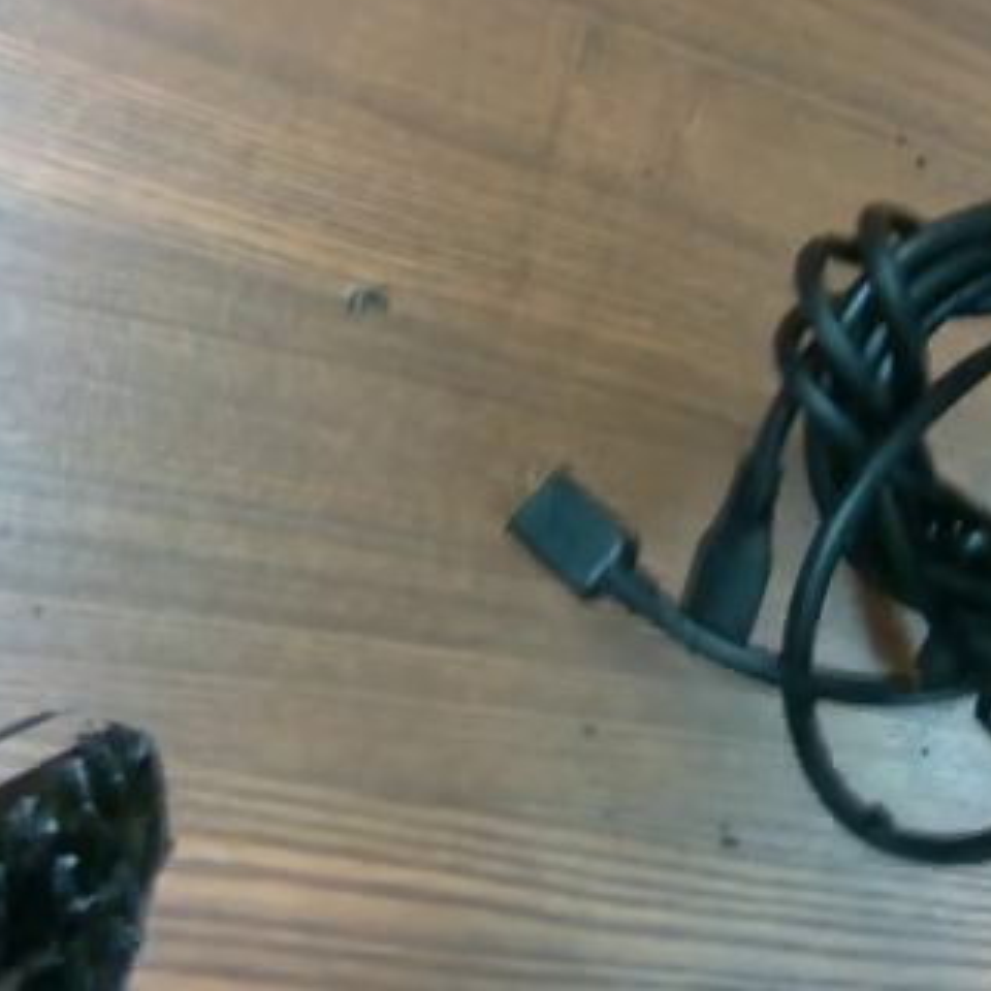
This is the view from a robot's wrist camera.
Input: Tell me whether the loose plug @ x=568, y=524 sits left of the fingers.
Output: yes
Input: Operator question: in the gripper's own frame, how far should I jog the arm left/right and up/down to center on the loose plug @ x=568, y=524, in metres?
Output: left 0.018 m, down 0.068 m
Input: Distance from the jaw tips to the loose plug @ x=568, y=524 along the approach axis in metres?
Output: 0.161 m
